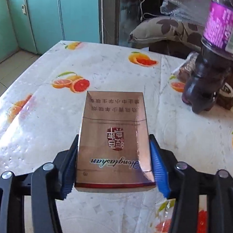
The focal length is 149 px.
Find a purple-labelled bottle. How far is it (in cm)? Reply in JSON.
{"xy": [219, 45], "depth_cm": 13.9}
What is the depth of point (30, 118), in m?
0.212
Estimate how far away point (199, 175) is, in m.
0.069
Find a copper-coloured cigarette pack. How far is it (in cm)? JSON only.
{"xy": [113, 139], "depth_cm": 10.8}
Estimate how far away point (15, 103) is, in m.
0.232
